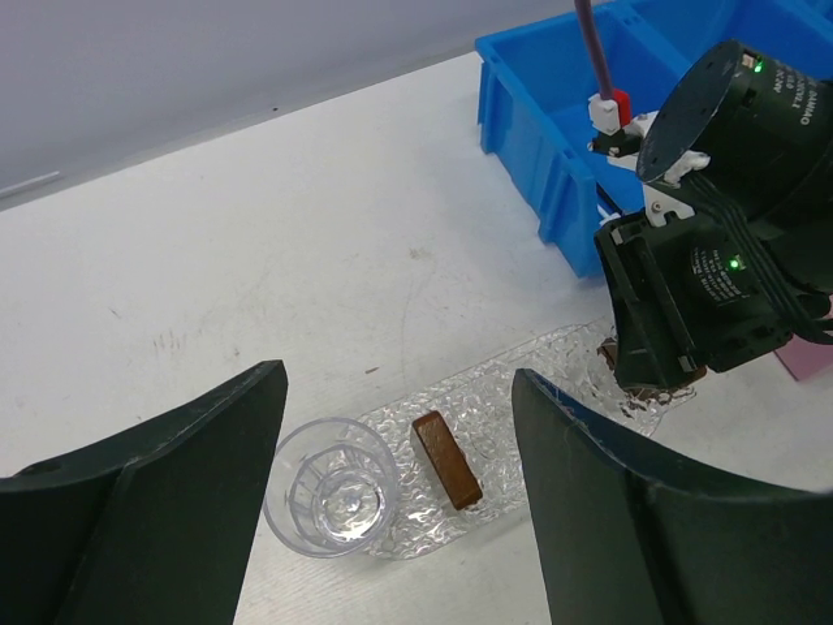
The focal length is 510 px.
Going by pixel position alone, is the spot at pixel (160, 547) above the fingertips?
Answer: No.
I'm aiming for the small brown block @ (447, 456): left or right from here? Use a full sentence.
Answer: With respect to the fingers, the small brown block @ (447, 456) is located on the right.
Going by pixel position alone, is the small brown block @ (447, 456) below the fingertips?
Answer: Yes.
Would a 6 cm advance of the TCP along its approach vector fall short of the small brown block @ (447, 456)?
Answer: No.
